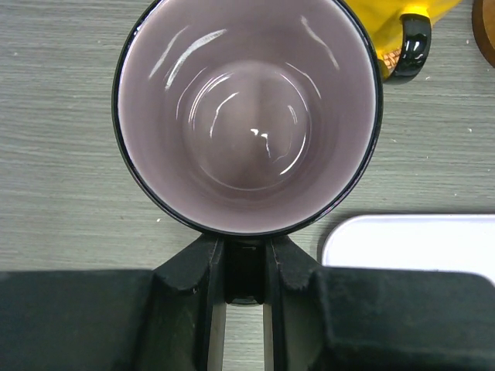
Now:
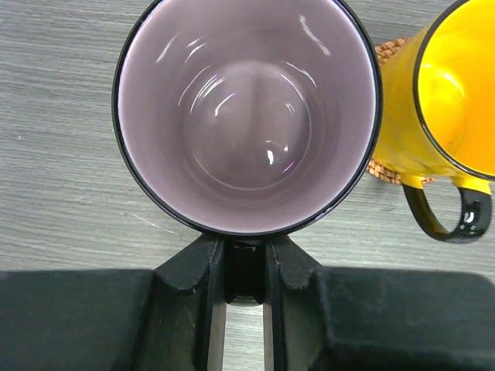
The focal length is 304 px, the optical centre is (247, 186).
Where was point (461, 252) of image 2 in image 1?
[432, 133]
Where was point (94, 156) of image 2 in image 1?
[83, 66]
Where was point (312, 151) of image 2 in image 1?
moved
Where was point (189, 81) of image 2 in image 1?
moved
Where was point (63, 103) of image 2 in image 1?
[53, 20]
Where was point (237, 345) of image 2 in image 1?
hidden
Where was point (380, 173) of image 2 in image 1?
hidden
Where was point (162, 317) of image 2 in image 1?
on the gripper
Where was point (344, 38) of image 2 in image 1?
moved
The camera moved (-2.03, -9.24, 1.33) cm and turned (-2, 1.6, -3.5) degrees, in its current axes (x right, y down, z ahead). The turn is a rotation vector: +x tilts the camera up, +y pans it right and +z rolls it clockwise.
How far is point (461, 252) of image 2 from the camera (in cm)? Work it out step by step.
In image 1: (432, 133)
Lens distortion: small
Without the rotation = (432, 133) rotated by (2, -1.6, 3.5) degrees = (425, 134)
Disparity in y = 134 - 252 = -118 px
Pixels from centre = 134 - 186 = -52 px
Depth = (focal length * move down - pixels from centre * move ahead) / disparity = (304 * (-9.24) - (-52) * 1.33) / (-118) = (-2808.96 - (-69.16)) / (-118) = -2739.8 / (-118) = 23.2 cm
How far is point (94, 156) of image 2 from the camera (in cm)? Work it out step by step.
In image 1: (83, 66)
Lens distortion: small
Without the rotation = (83, 66) rotated by (2, -1.6, 3.5) degrees = (78, 41)
Disparity in y = 41 - 156 = -115 px
Pixels from centre = 41 - 186 = -145 px
Depth = (focal length * move down - pixels from centre * move ahead) / disparity = (304 * (-9.24) - (-145) * 1.33) / (-115) = (-2808.96 - (-192.85)) / (-115) = -2616.11 / (-115) = 22.7 cm
